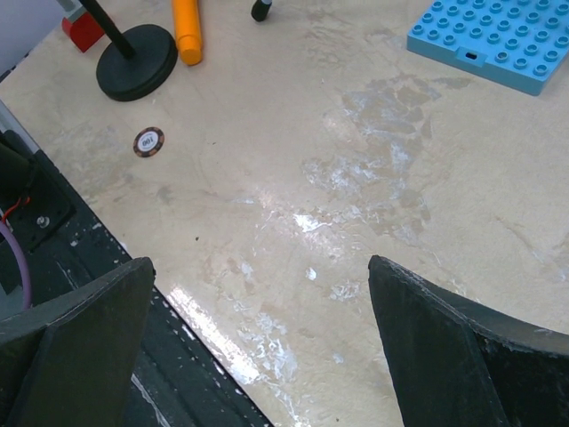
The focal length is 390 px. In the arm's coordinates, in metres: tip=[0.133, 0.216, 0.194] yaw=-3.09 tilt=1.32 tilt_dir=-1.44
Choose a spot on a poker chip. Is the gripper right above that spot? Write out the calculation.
Poker chip: pixel (150, 138)
Spot straight below the gripper: (333, 356)
Error right in the picture ≈ -0.185 m
Error up in the picture ≈ 0.248 m
Picture right, in the arm's axes = (cos(yaw), sin(yaw)) = (cos(-3.09), sin(-3.09)) = (-0.999, -0.052)
Picture up, in the arm's axes = (-sin(yaw), cos(yaw)) = (0.052, -0.999)
Move = error right * picture right + error up * picture up = -0.185 * (-0.999, -0.052) + 0.248 * (0.052, -0.999) = (0.198, -0.238) m
Target = tip + move = (0.133, 0.216) + (0.198, -0.238) = (0.331, -0.022) m
Length of the move = sqrt(0.198^2 + (-0.238)^2) = 0.310 m
Lined up (within 0.02 m)? 0.310 >= 0.02, so no
